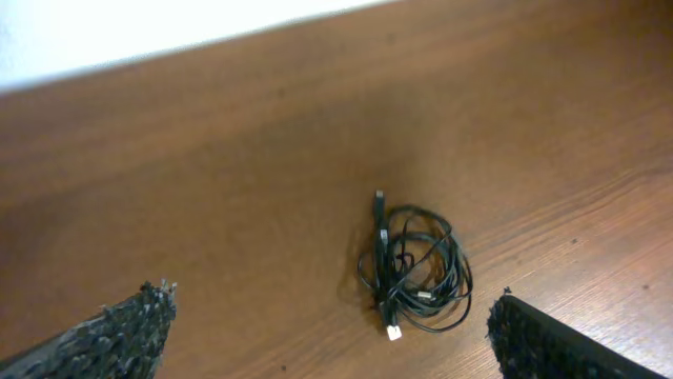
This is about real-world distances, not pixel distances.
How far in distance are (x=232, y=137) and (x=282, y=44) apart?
162 millimetres

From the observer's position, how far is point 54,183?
0.36m

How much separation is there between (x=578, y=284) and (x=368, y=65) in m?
0.38

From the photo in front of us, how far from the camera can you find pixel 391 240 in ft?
1.24

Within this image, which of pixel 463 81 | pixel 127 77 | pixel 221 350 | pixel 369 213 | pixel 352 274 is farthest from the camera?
pixel 463 81

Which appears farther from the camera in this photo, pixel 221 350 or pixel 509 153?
pixel 509 153

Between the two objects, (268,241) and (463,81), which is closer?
(268,241)

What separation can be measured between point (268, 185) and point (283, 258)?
8.5cm

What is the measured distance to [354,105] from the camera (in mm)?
449

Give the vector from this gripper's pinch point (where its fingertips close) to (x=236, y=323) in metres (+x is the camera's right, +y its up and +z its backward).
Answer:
(-0.097, -0.096, -0.234)

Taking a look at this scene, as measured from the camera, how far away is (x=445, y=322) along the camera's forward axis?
0.36m

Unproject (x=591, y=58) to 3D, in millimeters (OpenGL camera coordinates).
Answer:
(412, 213, -547)

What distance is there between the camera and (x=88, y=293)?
323 millimetres

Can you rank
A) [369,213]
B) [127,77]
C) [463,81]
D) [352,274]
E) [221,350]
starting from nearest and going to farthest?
[221,350]
[352,274]
[369,213]
[127,77]
[463,81]

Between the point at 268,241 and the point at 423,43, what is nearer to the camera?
the point at 268,241

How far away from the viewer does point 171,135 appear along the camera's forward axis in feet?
1.31

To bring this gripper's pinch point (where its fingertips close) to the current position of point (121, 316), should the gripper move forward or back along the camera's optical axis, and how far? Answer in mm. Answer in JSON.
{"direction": "back", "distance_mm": 19}

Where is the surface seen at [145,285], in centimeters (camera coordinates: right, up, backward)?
(-18.8, -9.4, -33.2)

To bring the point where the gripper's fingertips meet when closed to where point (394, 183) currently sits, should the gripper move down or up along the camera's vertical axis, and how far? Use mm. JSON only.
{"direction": "up", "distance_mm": 41}

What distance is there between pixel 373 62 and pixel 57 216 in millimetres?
420

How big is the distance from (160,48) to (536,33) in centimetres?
57.2

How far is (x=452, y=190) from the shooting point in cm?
41.8

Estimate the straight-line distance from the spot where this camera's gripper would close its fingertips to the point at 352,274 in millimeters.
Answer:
274

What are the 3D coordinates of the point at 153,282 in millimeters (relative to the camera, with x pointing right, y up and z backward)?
(-182, -91, -334)

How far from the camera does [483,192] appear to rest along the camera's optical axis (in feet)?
1.39

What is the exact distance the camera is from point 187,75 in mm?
435

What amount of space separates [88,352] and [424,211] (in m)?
0.36
